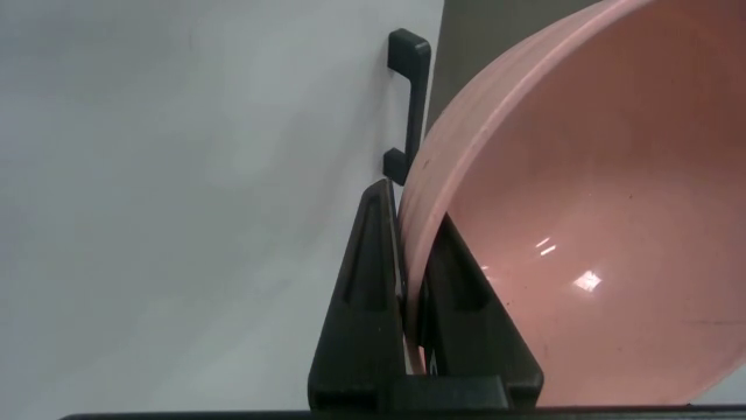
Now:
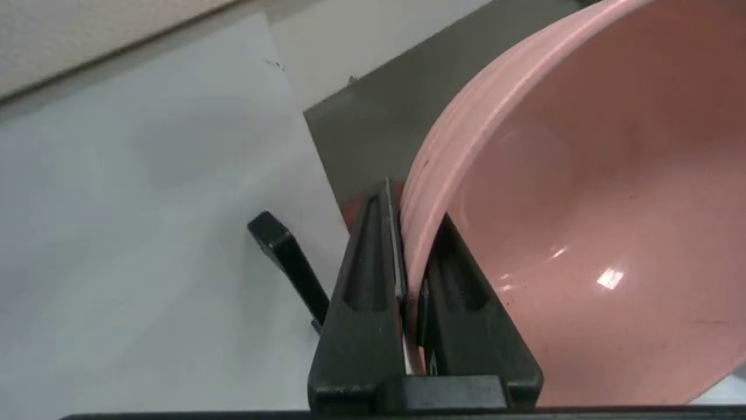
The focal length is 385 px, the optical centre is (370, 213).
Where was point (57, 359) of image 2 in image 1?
[268, 97]
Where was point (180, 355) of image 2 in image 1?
[318, 143]
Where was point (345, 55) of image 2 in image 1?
out of view
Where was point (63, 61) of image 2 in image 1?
out of view
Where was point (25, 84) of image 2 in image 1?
out of view
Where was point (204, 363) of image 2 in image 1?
[325, 161]
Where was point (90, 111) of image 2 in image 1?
out of view
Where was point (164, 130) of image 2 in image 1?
out of view
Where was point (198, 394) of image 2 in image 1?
[310, 190]
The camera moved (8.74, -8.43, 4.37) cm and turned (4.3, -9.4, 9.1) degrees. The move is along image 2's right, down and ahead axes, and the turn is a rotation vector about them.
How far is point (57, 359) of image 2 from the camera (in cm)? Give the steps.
In image 1: (268, 97)
Lens distortion: small
Corrected for the turn = (268, 97) rotated by (-4.3, 9.4, -9.1) degrees = (321, 143)
Shift in x = 321 - 57 = 264 px
Pixels from centre = 321 - 370 = -49 px
Depth = (focal length * move right - pixels from centre * move ahead) / shift = (385 * 8.74 - (-49) * 4.37) / 264 = (3364.9 - (-214.13)) / 264 = 3579.03 / 264 = 13.6 cm
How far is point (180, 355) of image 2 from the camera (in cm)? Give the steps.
In image 1: (318, 143)
Lens distortion: small
Corrected for the turn = (318, 143) rotated by (-4.3, 9.4, -9.1) degrees = (374, 177)
Shift in x = 374 - 180 = 194 px
Pixels from centre = 374 - 370 = 4 px
Depth = (focal length * move right - pixels from centre * move ahead) / shift = (385 * 8.74 - 4 * 4.37) / 194 = (3364.9 - 17.48) / 194 = 3347.42 / 194 = 17.3 cm
